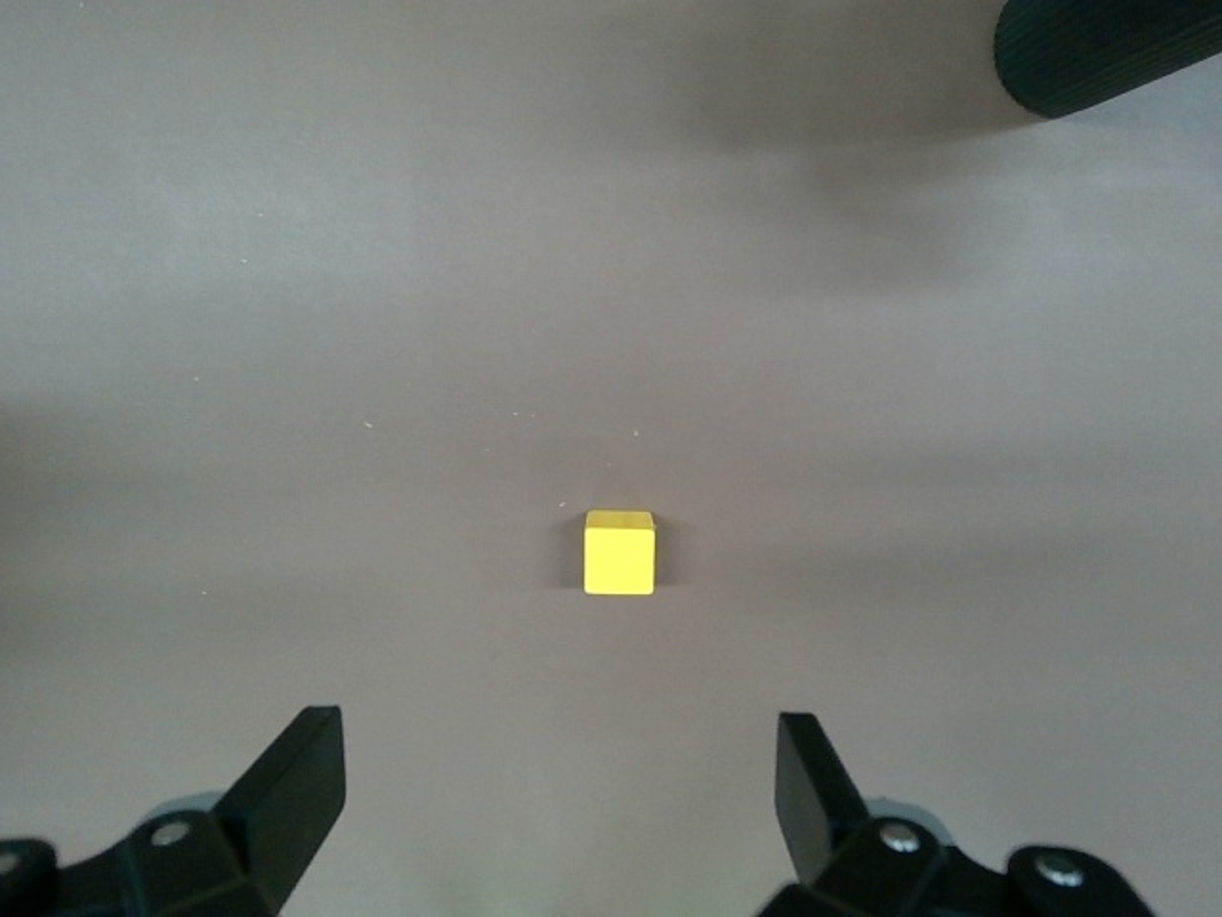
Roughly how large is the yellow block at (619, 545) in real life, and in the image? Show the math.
Physical span ≈ 6.2 cm
Edges: (619, 511), (619, 595)
Span in the image = 595 - 511 = 84 px
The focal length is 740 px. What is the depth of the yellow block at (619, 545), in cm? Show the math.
Depth = focal length · physical span / span in the image = 740 · 6.2 / 84 = 54.6 cm
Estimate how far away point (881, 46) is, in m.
0.50
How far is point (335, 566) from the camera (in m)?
0.58
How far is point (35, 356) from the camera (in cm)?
54.1
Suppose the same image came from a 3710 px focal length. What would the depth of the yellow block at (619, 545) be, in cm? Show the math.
Depth = focal length · physical span / span in the image = 3710 · 6.2 / 84 = 273.8 cm
